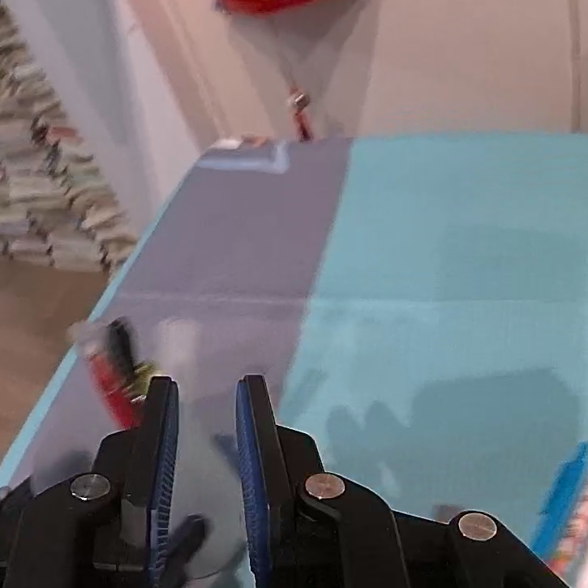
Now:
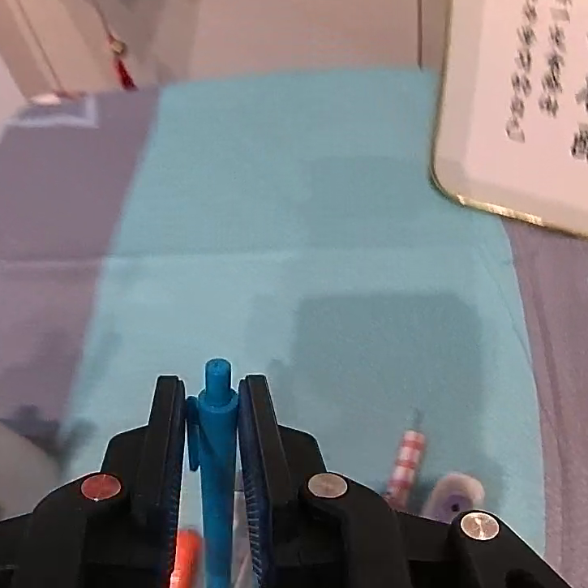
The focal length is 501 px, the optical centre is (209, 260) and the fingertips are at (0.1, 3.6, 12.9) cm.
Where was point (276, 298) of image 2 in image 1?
[468, 344]
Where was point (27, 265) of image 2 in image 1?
[225, 299]
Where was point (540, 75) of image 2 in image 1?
out of view
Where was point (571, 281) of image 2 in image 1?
out of view
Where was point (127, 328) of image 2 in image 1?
[330, 366]
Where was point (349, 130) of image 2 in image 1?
[531, 190]
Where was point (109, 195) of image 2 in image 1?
[308, 239]
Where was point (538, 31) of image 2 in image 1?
out of view
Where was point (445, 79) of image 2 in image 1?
out of view
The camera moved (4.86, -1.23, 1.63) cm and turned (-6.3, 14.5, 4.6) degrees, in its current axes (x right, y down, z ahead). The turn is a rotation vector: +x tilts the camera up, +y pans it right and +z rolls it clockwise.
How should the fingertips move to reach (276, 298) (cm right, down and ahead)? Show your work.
Match in image 1: (468, 344)
Lens distortion: too large to triangulate
Depth by eye ≈ 27.7 cm
Right of the camera = (x - centre x) · depth / focal length = (276 - 209) · 27.7 / 501 = 3.7 cm
Down from the camera = (y - centre y) · depth / focal length = (298 - 260) · 27.7 / 501 = 2.1 cm
From the fingertips = (right, down, depth) - fingertips = (3.7, 2.1, 27.7) - (0.1, 3.6, 12.9) = (3.6, -1.5, 14.8) cm
If I closed now, would that point be between the fingertips? no
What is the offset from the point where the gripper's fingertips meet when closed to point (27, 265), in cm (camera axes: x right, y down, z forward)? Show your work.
Match in image 1: (225, 299)
Lens distortion: too large to triangulate
Depth by eye ≈ 33.7 cm
Right of the camera ≈ -12.9 cm
Down from the camera ≈ 0.3 cm
From the fingertips = (right, down, depth) - fingertips = (-12.9, 0.3, 33.7) - (0.1, 3.6, 12.9) = (-13.0, -3.3, 20.8) cm
If I closed now, would that point be between the fingertips? no
